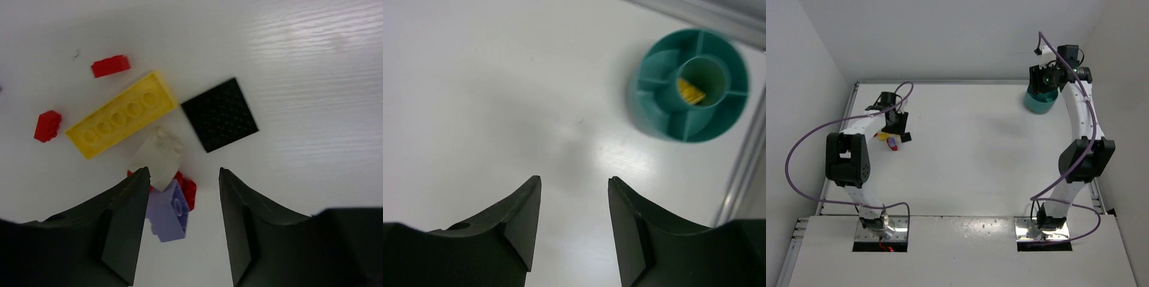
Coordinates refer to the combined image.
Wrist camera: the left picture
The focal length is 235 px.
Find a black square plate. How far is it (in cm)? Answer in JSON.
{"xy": [220, 113], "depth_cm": 18.9}
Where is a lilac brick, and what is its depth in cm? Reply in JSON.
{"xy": [169, 212], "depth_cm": 15.6}
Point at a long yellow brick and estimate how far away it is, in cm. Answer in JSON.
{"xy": [123, 113], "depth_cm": 18.9}
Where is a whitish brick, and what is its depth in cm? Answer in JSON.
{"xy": [157, 156], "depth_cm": 16.9}
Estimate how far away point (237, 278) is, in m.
0.086
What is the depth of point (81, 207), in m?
0.084
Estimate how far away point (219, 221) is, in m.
0.234
